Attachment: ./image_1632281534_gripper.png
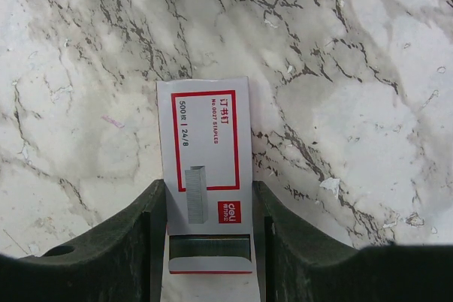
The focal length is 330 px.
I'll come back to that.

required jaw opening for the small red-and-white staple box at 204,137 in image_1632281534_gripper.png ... 3.9 cm
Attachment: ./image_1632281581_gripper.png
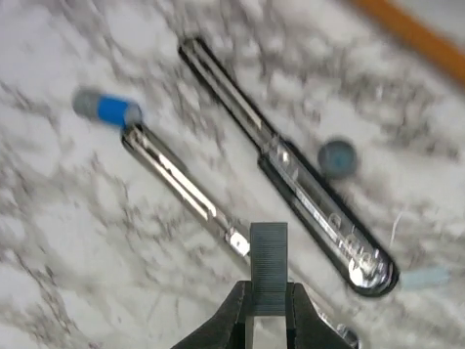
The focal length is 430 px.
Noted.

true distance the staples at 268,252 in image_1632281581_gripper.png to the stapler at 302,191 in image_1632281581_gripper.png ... 20.0 cm
